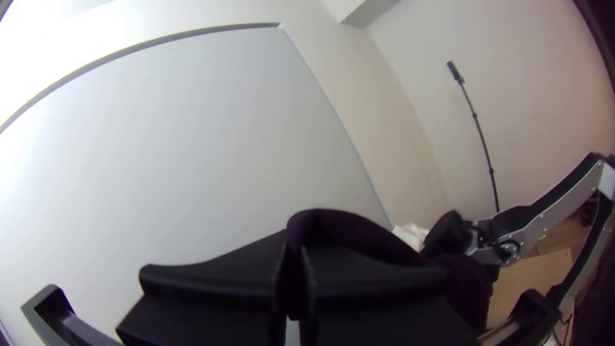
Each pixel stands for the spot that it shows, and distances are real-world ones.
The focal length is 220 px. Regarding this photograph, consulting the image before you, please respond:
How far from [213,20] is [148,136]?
0.67 m

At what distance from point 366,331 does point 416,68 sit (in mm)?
1912

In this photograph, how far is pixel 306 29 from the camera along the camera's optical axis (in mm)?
1114

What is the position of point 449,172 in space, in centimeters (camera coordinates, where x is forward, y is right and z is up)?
(149.7, 130.6, 4.4)

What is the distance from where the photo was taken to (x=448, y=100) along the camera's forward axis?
1.33 m

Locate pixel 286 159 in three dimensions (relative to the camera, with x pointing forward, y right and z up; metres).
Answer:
(0.805, -0.019, 0.066)

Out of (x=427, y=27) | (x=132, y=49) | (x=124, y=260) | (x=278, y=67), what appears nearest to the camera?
(x=124, y=260)

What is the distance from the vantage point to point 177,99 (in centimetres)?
64.1

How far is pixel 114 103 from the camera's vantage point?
20.42 inches

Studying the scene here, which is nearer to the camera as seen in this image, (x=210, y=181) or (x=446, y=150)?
(x=210, y=181)

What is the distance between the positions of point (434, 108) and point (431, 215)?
835mm

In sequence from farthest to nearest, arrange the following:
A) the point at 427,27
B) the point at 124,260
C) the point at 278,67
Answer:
the point at 427,27 → the point at 278,67 → the point at 124,260

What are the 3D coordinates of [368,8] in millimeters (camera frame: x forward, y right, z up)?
(1273, 598, 1312)

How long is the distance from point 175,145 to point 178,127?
0.06 metres

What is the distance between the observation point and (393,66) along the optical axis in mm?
1533

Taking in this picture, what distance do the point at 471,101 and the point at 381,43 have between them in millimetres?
886

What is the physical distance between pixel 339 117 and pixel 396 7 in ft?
4.30

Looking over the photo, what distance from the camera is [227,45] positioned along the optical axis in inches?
30.67

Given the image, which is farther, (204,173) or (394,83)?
(394,83)

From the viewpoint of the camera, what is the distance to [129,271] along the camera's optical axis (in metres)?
0.46

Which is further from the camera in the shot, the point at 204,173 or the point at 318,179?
the point at 318,179

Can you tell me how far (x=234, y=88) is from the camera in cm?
75.9

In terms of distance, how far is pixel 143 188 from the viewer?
539 millimetres
